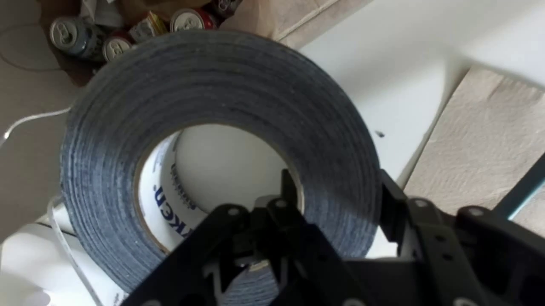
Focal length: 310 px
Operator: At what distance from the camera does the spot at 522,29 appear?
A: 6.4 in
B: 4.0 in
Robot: A: 6.4 in
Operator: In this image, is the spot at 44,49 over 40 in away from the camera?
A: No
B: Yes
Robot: A: No
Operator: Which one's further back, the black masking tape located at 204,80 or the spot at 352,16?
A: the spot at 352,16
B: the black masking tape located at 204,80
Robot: A: the spot at 352,16
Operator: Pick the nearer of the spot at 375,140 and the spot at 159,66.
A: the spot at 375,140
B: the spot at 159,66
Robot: B: the spot at 159,66
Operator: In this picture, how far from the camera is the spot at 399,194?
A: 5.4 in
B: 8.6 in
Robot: A: 5.4 in
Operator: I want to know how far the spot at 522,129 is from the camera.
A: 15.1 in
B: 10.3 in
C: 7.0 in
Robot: C: 7.0 in
